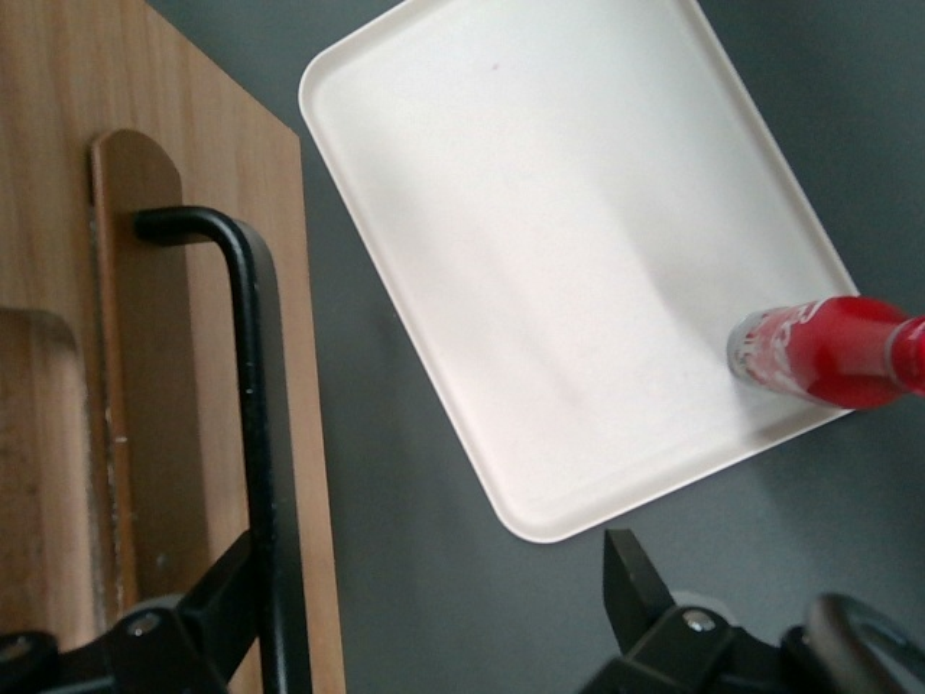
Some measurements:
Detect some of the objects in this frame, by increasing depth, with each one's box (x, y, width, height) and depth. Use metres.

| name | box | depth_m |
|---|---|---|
| red bottle | [727, 296, 198, 113] | 0.228 |
| white tray | [299, 0, 557, 542] | 0.384 |

